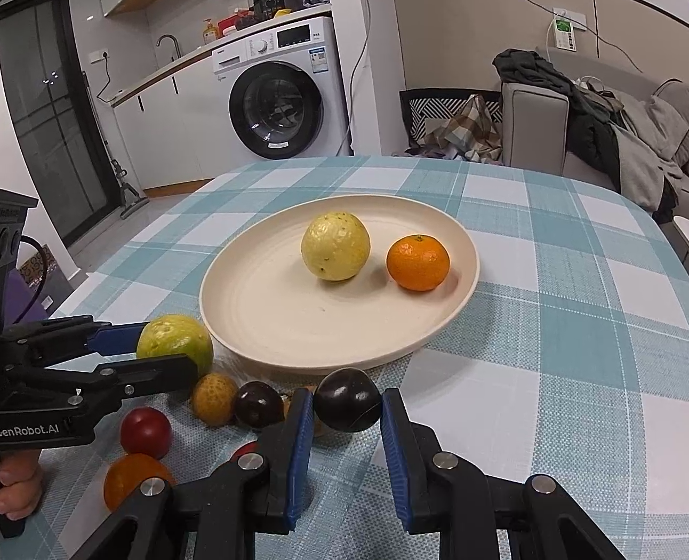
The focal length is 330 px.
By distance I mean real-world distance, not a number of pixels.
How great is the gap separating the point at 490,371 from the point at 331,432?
0.09m

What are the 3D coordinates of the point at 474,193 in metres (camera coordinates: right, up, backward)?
(0.144, 0.100, -0.339)

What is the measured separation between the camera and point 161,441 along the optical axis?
0.448 feet

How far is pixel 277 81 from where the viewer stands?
1.31 m

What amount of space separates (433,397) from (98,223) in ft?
8.38

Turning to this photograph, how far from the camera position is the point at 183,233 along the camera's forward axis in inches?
14.75

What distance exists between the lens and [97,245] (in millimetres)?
1706

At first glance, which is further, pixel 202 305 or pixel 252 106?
pixel 252 106

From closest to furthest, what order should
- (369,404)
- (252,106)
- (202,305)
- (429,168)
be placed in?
(369,404)
(202,305)
(429,168)
(252,106)

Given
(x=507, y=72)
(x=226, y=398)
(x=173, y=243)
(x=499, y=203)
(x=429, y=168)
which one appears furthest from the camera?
(x=507, y=72)

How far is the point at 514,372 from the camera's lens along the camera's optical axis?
0.16 metres

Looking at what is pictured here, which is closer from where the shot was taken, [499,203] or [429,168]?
[499,203]

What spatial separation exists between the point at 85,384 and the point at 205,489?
89 mm

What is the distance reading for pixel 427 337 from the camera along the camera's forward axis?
0.511ft

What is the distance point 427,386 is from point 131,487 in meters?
0.16

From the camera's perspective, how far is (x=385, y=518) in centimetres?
11.2

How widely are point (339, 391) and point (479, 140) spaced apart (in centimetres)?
161.3

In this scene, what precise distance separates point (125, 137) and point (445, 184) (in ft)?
7.82

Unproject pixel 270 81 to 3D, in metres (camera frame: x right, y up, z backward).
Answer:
(-0.331, 0.913, -1.261)

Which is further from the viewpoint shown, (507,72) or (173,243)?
(507,72)

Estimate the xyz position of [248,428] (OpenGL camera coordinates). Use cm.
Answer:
(-5.1, -7.7, -15.5)

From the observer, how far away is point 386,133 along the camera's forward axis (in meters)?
1.33

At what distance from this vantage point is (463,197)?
1.097 feet
